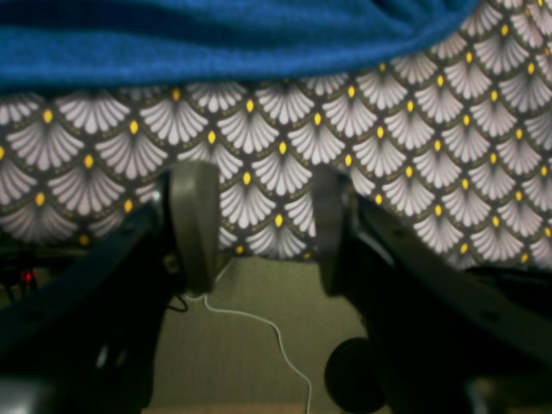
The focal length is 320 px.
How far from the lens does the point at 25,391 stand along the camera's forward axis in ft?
0.128

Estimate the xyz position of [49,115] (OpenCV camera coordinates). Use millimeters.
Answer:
(-110, -44, 148)

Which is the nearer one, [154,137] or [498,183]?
[154,137]

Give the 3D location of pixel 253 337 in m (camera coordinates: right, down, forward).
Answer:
(-0.066, 0.385, 0.923)

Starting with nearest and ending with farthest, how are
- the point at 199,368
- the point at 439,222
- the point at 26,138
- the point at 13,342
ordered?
1. the point at 13,342
2. the point at 26,138
3. the point at 439,222
4. the point at 199,368

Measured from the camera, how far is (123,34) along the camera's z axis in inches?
6.14

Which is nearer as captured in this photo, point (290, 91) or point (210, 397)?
point (290, 91)

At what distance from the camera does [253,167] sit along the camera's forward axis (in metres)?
0.169

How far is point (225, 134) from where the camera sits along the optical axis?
0.549 ft

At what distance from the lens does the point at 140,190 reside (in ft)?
0.514

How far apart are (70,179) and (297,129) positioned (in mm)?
119

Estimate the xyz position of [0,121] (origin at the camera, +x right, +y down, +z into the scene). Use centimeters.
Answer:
(-13.1, -4.1, 14.4)

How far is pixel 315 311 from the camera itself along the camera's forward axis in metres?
0.971

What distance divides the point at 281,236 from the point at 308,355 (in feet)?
2.958

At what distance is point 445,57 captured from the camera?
200 millimetres

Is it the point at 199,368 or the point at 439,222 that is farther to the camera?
the point at 199,368

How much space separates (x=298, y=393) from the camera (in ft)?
3.094

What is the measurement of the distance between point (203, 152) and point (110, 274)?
0.108m

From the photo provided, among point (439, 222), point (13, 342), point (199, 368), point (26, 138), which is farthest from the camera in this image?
point (199, 368)

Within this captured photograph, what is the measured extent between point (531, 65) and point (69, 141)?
27.7 cm

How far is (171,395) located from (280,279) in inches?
17.41

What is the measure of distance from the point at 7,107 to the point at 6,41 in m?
0.032

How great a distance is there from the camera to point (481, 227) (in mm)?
198
